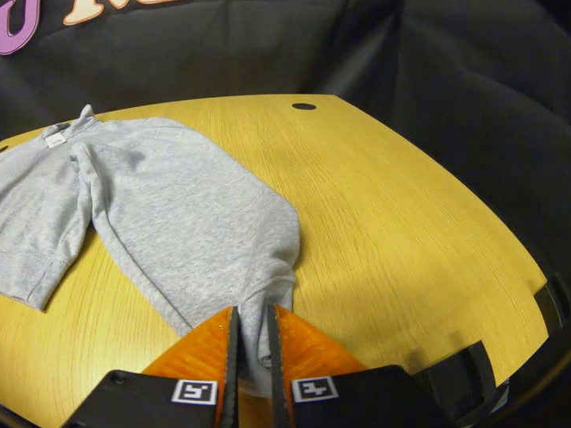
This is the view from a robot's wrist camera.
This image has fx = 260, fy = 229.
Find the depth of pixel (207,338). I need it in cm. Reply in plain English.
The camera depth at pixel (207,338) is 10.1 centimetres.
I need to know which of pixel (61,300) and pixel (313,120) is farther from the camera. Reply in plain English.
As for pixel (61,300) and pixel (313,120), the farther away is pixel (313,120).
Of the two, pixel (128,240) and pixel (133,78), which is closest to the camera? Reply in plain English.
When pixel (128,240) and pixel (133,78) are compared by distance to the camera, the closer is pixel (128,240).
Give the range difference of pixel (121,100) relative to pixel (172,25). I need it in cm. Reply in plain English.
The additional distance from the camera to pixel (121,100), beyond pixel (172,25), is 11.2 centimetres.
